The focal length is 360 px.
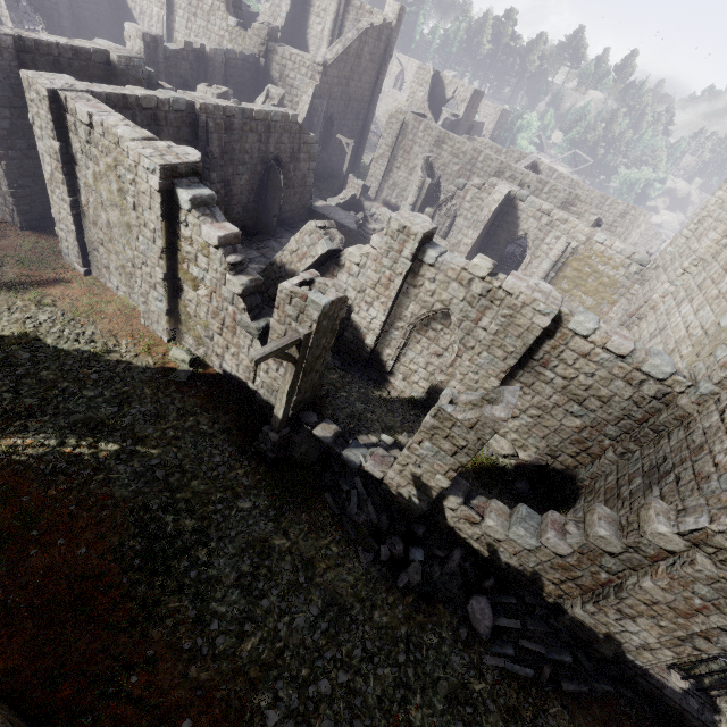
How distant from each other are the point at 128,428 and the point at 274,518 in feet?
15.4

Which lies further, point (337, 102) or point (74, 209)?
point (337, 102)

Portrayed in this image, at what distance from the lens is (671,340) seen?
1354cm

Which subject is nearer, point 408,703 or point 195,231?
point 408,703

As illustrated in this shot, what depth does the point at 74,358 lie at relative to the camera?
36.0 feet

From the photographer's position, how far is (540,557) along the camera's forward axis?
28.7ft

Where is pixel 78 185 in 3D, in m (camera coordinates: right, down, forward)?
(-9.21, -5.75, 11.77)

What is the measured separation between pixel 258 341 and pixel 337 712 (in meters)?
8.63

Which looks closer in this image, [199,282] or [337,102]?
[199,282]

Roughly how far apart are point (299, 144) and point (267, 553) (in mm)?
19583

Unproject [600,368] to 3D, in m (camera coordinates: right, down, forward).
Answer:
(7.09, 0.15, 10.88)

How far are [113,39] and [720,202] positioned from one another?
44604 mm

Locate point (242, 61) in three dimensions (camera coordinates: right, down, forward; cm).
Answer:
(-846, -2109, 2542)

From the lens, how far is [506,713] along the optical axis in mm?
7941

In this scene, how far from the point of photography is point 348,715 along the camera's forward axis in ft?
23.2

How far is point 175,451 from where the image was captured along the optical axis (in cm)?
988

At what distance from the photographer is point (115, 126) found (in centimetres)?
973

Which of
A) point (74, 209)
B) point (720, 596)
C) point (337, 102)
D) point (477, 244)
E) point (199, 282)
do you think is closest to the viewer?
point (720, 596)

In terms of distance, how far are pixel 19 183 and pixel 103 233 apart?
5.14 m

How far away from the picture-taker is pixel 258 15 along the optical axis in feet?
114

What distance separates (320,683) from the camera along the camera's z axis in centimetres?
730

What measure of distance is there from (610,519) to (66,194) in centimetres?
1793

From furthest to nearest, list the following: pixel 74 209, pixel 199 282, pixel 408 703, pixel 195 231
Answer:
pixel 74 209
pixel 199 282
pixel 195 231
pixel 408 703
